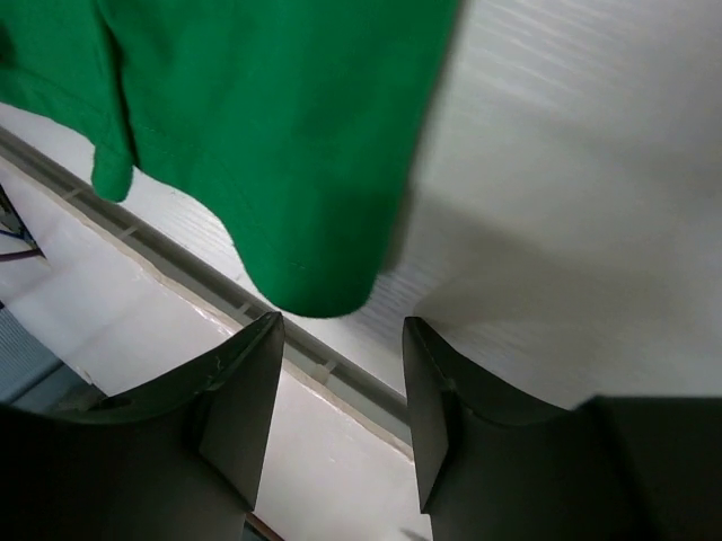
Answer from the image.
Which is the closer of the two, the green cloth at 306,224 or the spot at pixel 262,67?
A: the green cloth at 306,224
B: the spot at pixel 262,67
B
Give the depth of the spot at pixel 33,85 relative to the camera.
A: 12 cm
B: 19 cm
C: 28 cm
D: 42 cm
B
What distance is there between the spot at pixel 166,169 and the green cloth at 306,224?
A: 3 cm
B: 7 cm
B
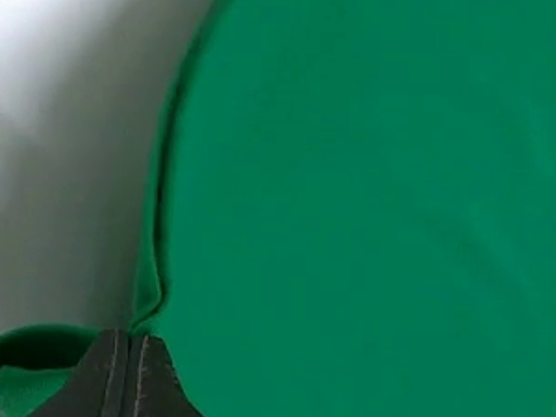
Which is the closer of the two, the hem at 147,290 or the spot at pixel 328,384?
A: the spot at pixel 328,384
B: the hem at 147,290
B
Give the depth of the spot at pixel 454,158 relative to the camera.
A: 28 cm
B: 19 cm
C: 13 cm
A
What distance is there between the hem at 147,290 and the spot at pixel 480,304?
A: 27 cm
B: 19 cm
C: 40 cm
B
